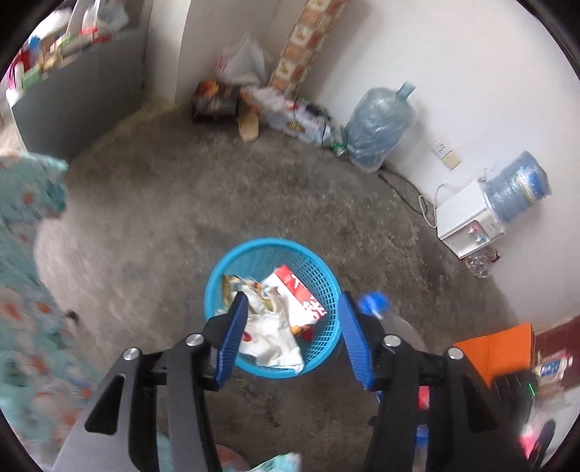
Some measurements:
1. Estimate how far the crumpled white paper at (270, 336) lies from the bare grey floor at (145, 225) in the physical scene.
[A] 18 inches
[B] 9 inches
[A]
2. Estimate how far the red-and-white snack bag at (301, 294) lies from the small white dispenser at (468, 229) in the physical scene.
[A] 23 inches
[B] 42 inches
[B]
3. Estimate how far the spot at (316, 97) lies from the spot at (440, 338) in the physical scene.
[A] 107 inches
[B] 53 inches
[B]
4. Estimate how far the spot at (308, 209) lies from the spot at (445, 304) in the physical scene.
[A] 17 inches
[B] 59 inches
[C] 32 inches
[C]
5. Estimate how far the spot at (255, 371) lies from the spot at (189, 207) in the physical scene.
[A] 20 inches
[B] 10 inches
[A]
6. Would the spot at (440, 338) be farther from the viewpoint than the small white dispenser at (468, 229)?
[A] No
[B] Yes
[A]
